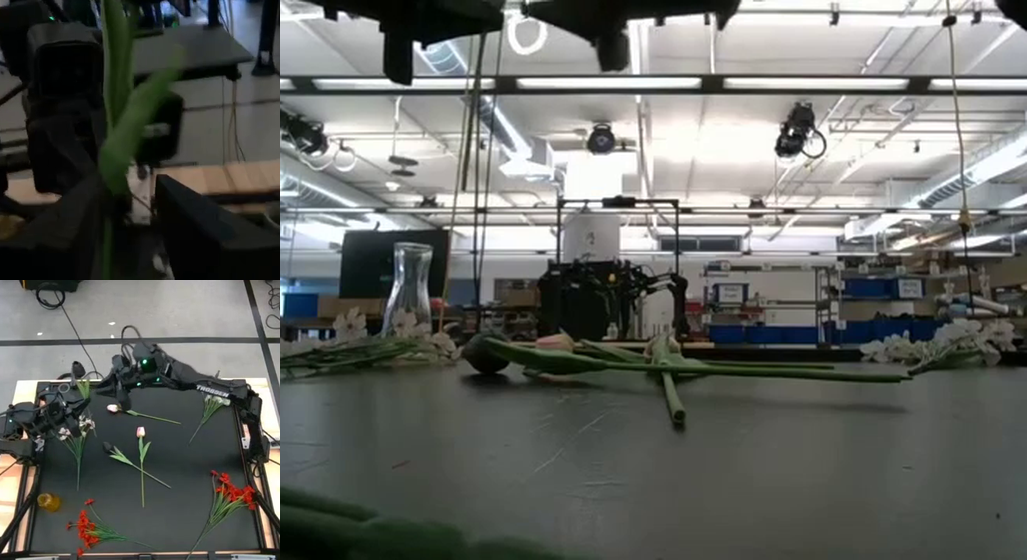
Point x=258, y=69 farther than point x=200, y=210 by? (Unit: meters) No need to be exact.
3.1 meters farther.

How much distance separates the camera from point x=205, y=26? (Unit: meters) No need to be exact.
Roughly 1.3 meters.

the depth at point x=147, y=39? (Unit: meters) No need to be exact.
About 1.2 meters.

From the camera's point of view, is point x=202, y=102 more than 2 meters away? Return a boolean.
true

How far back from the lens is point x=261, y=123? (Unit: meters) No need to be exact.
Approximately 2.4 meters.

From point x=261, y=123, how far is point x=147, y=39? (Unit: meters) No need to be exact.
1.5 meters

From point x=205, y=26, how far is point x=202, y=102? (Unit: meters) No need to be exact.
About 1.5 meters, straight-line.

